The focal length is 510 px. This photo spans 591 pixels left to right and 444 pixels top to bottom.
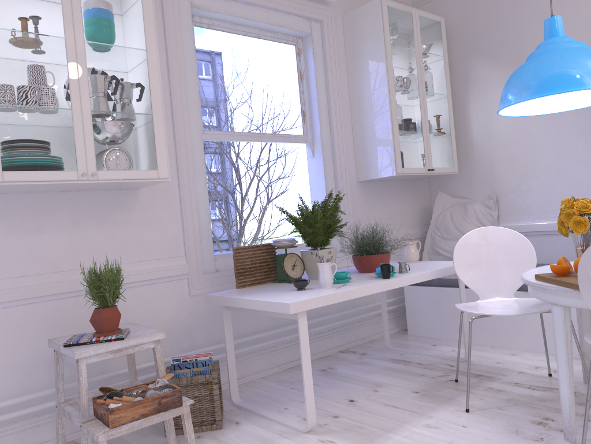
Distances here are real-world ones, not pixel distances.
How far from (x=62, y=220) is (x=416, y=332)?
2.66 meters

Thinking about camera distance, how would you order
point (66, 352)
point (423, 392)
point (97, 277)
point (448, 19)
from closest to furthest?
1. point (66, 352)
2. point (97, 277)
3. point (423, 392)
4. point (448, 19)

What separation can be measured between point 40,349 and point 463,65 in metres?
3.75

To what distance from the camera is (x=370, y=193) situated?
4.14m

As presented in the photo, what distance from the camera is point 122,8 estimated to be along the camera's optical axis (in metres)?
2.47

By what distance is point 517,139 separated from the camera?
3998 mm

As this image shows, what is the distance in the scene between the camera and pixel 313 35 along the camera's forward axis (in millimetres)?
3882

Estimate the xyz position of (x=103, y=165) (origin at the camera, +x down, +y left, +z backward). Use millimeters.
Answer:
(-261, 890, -2374)

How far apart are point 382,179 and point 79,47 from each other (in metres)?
2.47

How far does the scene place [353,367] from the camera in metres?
3.29

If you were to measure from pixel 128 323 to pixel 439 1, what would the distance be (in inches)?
145

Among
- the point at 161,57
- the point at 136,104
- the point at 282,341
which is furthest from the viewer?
the point at 282,341

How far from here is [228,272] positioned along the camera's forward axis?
3240mm

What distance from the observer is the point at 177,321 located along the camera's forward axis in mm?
2996

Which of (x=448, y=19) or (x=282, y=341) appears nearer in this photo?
(x=282, y=341)

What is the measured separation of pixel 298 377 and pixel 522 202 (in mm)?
2241

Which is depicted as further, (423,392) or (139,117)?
(423,392)

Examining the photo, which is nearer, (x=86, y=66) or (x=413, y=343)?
(x=86, y=66)

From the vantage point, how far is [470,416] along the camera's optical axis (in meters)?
2.37

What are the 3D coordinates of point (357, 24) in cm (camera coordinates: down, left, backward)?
(-151, -48, -393)

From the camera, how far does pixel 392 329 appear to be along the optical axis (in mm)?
4149

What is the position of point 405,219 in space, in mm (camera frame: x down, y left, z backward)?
(-22, -948, -4411)

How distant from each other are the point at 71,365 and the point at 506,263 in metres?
2.37
